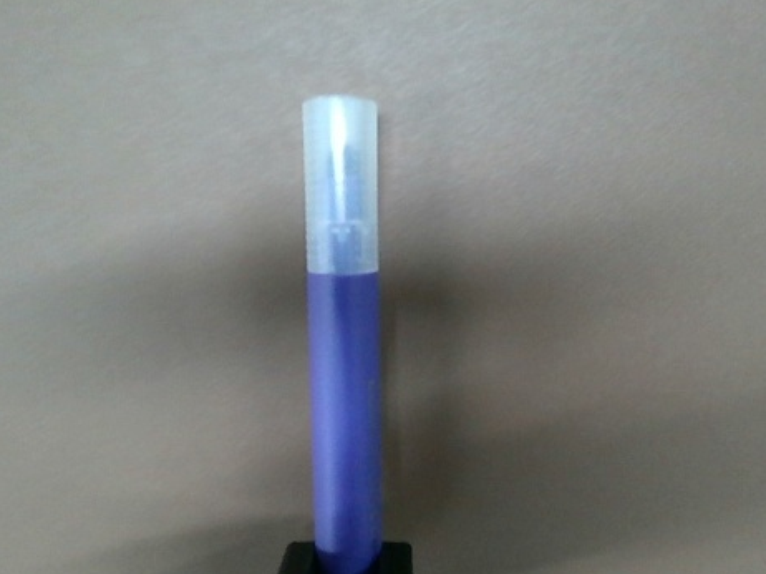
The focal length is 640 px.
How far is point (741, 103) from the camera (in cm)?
13.9
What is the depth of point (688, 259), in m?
0.147
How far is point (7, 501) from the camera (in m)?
0.159
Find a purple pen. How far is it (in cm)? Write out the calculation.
Pixel: (339, 123)
Edge pixels: (312, 391), (380, 389)
Size in the image = sqrt((380 - 312)**2 + (391 - 389)**2) = 68 px
Actual size ~ 1.4 cm
Distance from the camera = focal length * actual size / size in the image = 640 * 1.4 / 68 = 13.2 cm
